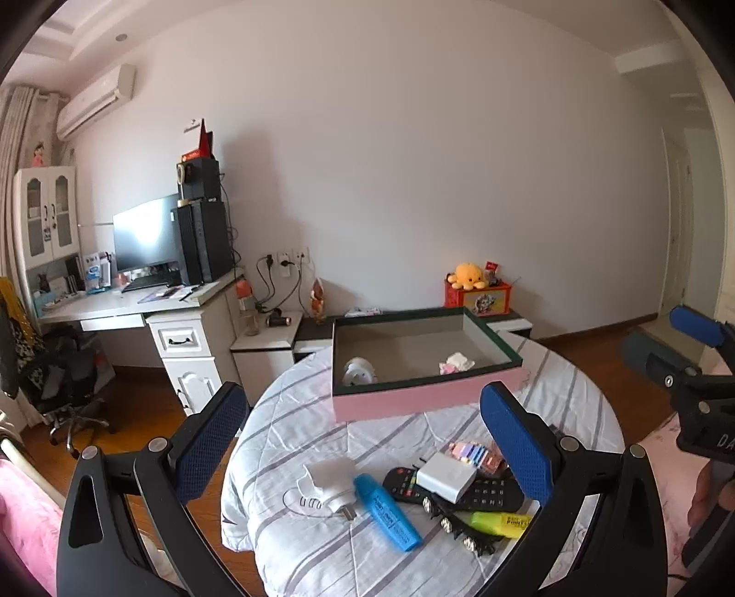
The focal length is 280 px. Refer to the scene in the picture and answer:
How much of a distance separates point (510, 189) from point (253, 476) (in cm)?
169.2

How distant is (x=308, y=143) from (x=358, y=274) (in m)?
0.733

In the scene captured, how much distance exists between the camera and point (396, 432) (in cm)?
32.9

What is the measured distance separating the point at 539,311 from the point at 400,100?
5.026ft

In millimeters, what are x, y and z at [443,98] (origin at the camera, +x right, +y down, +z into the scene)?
(448, -1100, 1196)

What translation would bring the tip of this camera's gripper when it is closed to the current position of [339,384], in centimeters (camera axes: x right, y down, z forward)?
(-2.8, 7.6, 23.8)

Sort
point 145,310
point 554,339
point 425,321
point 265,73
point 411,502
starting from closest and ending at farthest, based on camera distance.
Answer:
point 411,502
point 425,321
point 145,310
point 265,73
point 554,339

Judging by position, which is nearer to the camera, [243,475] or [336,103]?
[243,475]

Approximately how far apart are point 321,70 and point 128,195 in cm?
136.8

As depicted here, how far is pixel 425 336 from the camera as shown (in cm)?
56.4

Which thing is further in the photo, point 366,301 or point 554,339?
point 554,339

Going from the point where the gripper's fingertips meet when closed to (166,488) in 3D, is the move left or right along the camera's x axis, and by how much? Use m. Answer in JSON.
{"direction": "left", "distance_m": 0.047}

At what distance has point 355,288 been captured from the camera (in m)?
1.486

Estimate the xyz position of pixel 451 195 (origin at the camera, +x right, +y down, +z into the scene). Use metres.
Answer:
(0.478, -0.558, 1.362)

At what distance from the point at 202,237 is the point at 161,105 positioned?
42.09 inches

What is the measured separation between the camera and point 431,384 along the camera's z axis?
0.347 meters

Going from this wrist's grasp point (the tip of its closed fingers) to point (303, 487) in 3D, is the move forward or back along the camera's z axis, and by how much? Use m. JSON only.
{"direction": "forward", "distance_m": 0.117}

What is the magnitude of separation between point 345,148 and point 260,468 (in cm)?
138.1

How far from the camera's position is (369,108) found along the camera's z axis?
120.5 cm

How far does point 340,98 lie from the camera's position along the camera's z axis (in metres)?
1.181

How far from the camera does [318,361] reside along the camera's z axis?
0.507 m

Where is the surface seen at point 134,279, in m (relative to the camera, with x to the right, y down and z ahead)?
(-1.350, -0.133, 1.297)

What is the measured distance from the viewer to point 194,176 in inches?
39.74

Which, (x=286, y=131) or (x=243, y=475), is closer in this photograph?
(x=243, y=475)

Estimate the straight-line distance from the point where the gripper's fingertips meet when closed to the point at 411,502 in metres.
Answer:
0.194

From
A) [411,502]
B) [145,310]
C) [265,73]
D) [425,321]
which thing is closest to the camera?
[411,502]

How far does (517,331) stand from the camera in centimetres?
121.3
